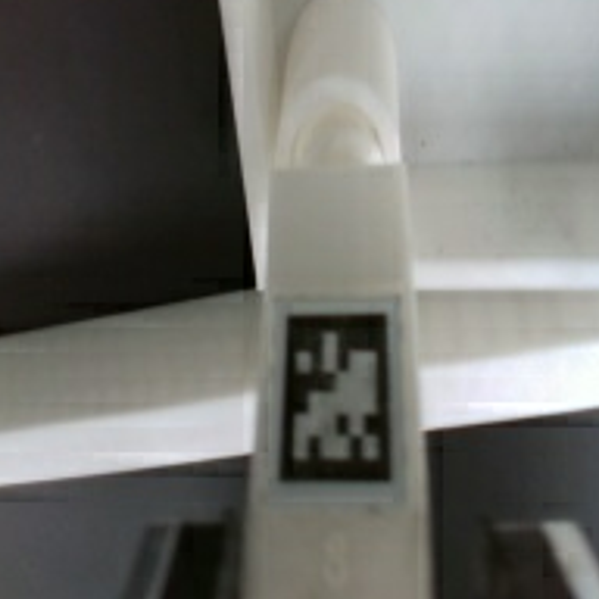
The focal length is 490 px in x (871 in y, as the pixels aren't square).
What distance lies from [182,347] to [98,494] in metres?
0.116

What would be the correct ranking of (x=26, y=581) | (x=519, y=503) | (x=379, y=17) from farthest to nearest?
(x=26, y=581), (x=519, y=503), (x=379, y=17)

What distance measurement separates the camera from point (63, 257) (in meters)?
0.195

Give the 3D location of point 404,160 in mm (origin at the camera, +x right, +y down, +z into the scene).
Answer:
(34, -26, 160)

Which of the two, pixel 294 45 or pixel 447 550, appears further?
pixel 447 550

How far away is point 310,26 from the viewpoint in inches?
5.31

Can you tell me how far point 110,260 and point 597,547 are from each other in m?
0.250

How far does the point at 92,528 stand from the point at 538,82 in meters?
0.262

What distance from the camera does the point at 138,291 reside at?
19.9 centimetres

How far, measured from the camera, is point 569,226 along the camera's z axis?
144 millimetres

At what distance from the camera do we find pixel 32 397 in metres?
0.198

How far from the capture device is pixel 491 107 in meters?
0.148

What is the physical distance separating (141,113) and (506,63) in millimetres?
114

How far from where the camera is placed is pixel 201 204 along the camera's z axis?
6.98 inches

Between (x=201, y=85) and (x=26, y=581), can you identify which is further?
(x=26, y=581)

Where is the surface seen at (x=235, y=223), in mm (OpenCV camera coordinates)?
(-23, -16, 179)

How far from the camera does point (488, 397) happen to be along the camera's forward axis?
6.27 inches
